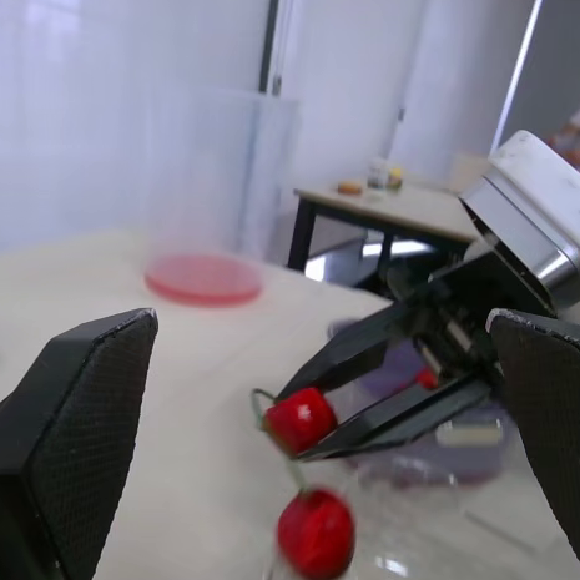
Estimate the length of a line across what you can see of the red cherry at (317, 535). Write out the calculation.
Actual size ≈ 2.7 cm
Opposite edges: (277, 535), (354, 535)
Apparent size = 354 − 277 = 77 px
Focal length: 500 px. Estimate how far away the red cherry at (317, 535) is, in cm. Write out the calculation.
Depth = focal length × actual size ÷ apparent size = 500 × 2.7 ÷ 77 = 17.5 cm
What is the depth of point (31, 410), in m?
0.061
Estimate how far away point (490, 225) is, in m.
0.146
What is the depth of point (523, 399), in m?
0.090
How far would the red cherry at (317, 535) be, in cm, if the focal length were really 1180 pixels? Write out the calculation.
Depth = focal length × actual size ÷ apparent size = 1180 × 2.7 ÷ 77 = 41.4 cm
